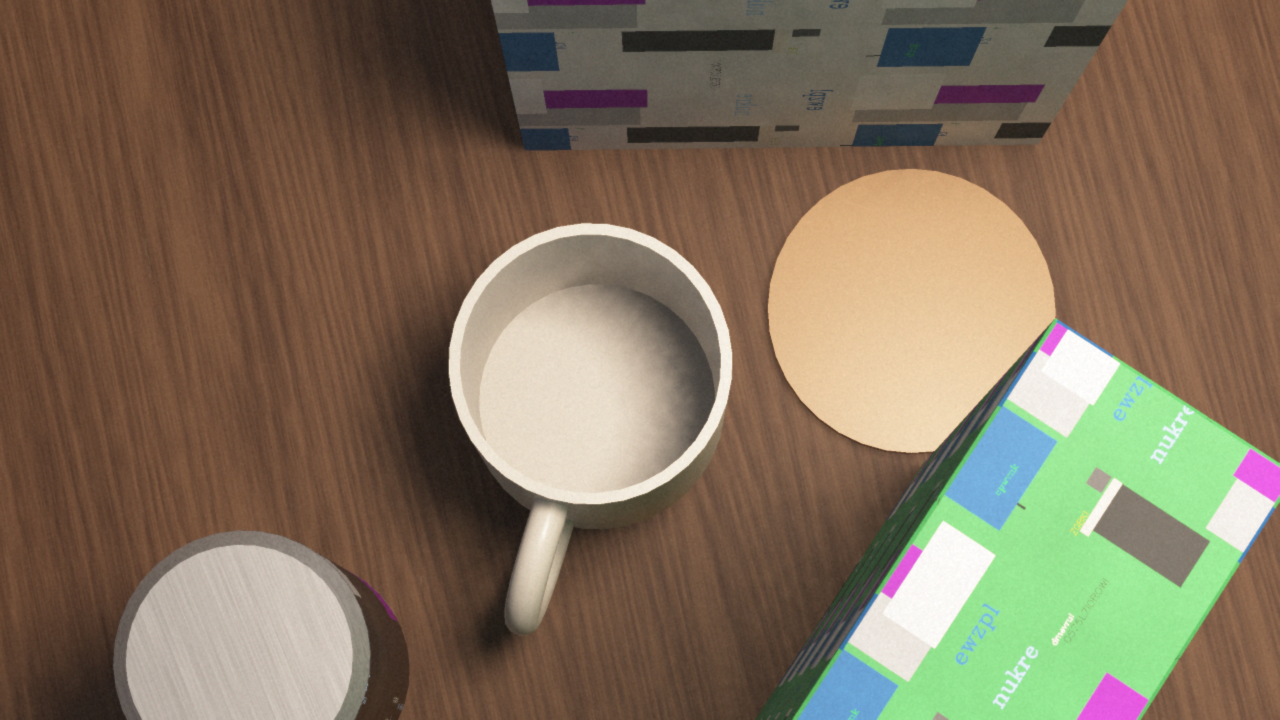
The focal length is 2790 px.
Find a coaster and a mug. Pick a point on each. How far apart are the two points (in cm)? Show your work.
Coaster: at (905, 305), depth ≈ 84.2 cm
Mug: at (588, 388), depth ≈ 84.0 cm
Difference in the image plane ≈ 9.9 cm
Depth difference = 84.2 - 84.0 = 0.2 cm
Distance = √(difference in the image plane² + depth difference²) = √(9.9² + 0.2²) = 9.9 cm
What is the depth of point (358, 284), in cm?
84.9
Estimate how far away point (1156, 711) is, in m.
0.829
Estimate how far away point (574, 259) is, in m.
0.799
